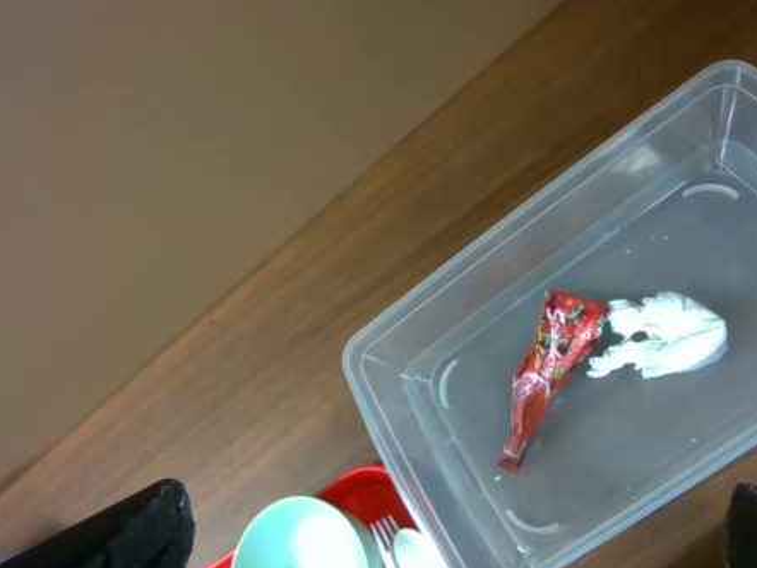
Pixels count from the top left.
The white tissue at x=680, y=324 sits 31.0cm from the gripper's fingertips.
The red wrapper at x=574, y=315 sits 32.0cm from the gripper's fingertips.
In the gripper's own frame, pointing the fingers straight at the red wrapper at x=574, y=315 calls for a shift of 8.2cm right and 10.3cm down.
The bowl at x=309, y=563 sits 38.6cm from the gripper's fingertips.
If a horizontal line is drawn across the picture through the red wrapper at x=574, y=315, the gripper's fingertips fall below it.
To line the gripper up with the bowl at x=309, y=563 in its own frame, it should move 11.5cm left and 28.6cm down.
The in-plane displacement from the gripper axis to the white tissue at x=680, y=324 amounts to 14.6cm right and 9.3cm down.
